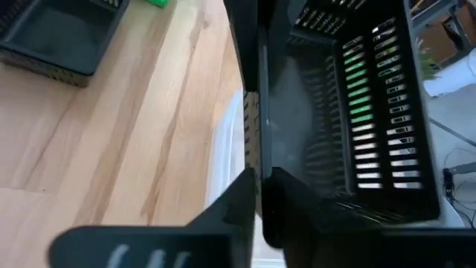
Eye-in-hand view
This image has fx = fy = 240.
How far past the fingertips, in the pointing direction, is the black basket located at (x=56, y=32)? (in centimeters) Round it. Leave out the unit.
21
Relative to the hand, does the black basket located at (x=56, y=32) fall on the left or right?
left
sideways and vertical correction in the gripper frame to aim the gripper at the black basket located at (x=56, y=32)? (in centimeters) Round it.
left 22, up 7
